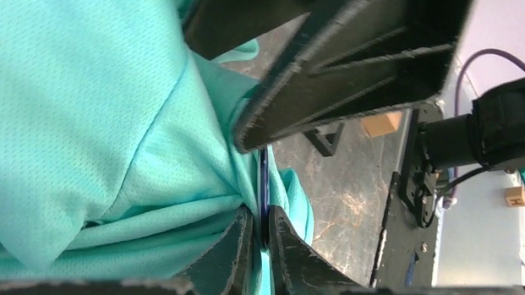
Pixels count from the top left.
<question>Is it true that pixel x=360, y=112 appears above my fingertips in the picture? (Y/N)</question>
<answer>Y</answer>
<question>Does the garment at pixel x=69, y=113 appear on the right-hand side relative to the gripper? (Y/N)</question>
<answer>N</answer>
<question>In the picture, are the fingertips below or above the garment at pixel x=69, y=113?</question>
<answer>below</answer>
